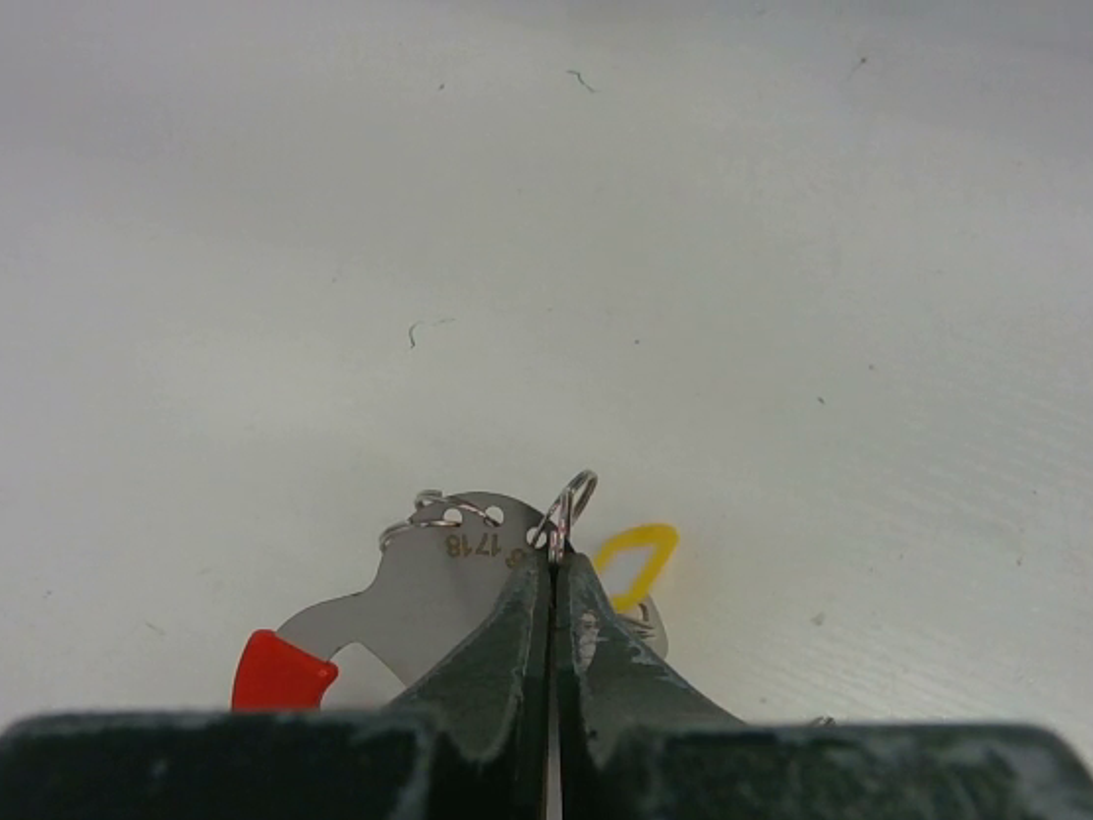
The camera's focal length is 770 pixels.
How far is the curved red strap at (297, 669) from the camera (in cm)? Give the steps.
Physical size ≈ 2.1 cm
Edges: (236, 669), (337, 669)
Apparent size = 337 - 236 = 101 px
Depth = focal length * physical size / apparent size = 770 * 2.1 / 101 = 16.0 cm
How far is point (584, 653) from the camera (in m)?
0.094
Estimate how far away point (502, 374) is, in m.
0.253
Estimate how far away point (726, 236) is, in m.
0.269
